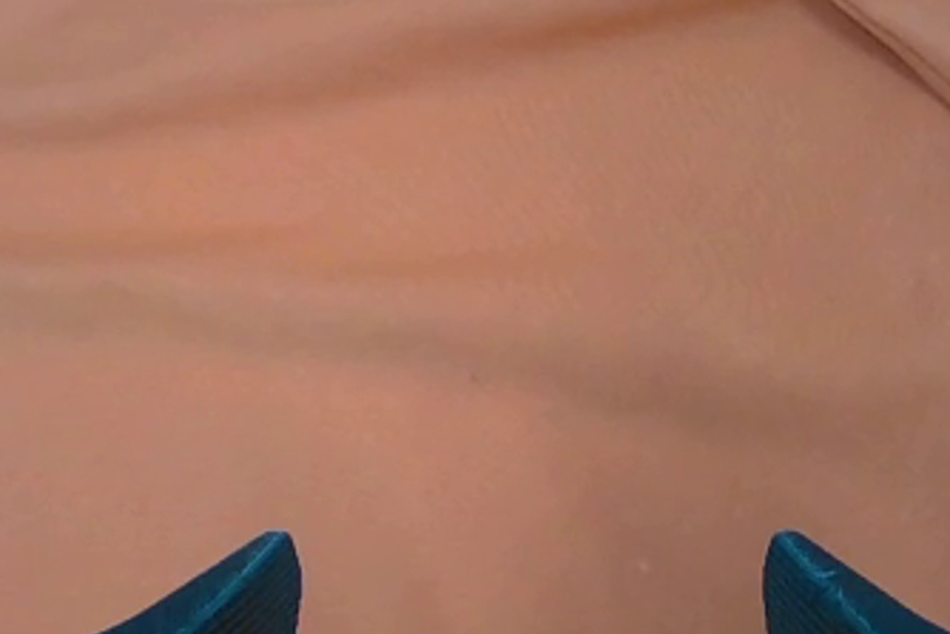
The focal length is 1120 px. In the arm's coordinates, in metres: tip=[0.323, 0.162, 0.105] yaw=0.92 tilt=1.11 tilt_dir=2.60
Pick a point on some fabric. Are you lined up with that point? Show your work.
Fabric: pixel (533, 163)
Where the gripper would land if lowered straight down: (620, 600)
Offset right in the image: about -0.019 m
Offset up in the image: about 0.099 m
Image right, in the arm's axes = (cos(yaw), sin(yaw)) = (cos(0.92), sin(0.92)) = (0.606, 0.796)
Image up, in the arm's axes = (-sin(yaw), cos(yaw)) = (-0.796, 0.606)
Move = offset right * image right + offset up * image up = -0.019 * (0.606, 0.796) + 0.099 * (-0.796, 0.606) = (-0.090, 0.045) m
New position = tip + move = (0.323, 0.162) + (-0.090, 0.045) = (0.233, 0.207) m
Distance to move = sqrt((-0.090)^2 + 0.045^2) = 0.101 m
Lined up (within 0.02 m)? 0.101 >= 0.02, so no
